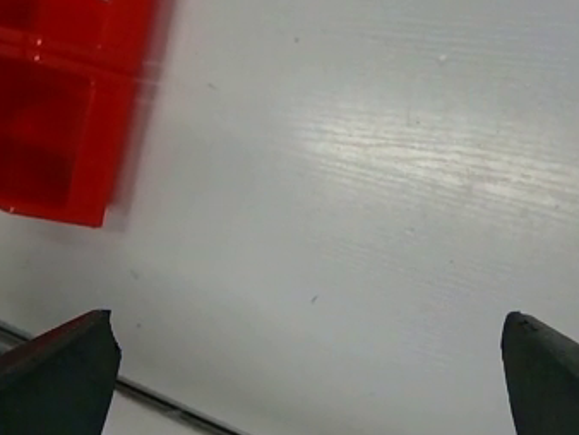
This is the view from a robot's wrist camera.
Out of pixel (470, 399) and pixel (305, 148), which one is the farther away?
pixel (305, 148)

Quick check: how far is pixel (538, 204) from pixel (444, 151)?
66 mm

How far is pixel (328, 81) from where the picture was taken?
456 mm

Let me know the depth of pixel (441, 375).
405 mm

What's the depth of pixel (136, 71) in this frame?
525 mm

What distance is pixel (538, 204) from the camera at?
379 mm

What's the as-the-crow-flies distance from pixel (441, 375) to pixel (136, 71)?
319 mm

the depth at pixel (444, 151)?
410 mm

